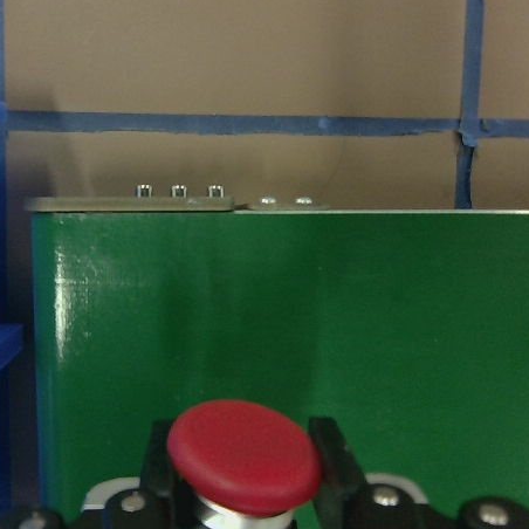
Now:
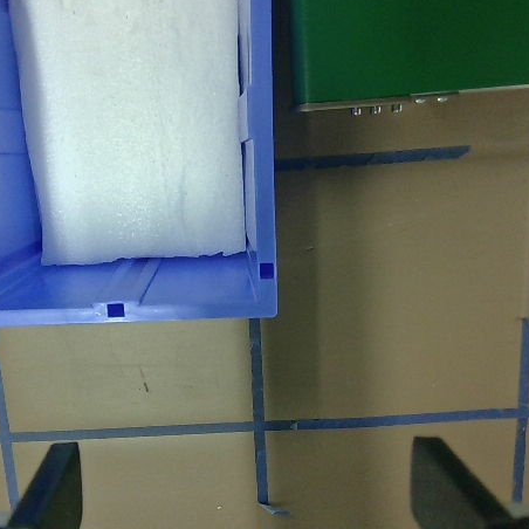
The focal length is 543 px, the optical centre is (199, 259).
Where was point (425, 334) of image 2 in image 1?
out of view
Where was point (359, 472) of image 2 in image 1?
out of view
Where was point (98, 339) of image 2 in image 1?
out of view
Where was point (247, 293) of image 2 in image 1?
out of view
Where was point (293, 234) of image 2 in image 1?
out of view
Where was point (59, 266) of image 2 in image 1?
out of view
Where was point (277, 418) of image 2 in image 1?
out of view
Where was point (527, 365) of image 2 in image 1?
out of view
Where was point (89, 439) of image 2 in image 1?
out of view
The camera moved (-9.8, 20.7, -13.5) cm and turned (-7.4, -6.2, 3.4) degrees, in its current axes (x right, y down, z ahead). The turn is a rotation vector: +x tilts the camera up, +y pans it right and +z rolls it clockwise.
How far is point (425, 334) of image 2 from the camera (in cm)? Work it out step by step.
In image 1: out of view, so can't triangulate
Depth by eye ≈ 47.7 cm
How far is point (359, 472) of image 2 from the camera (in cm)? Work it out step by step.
In image 1: out of view, so can't triangulate
Depth by eye ≈ 50.7 cm
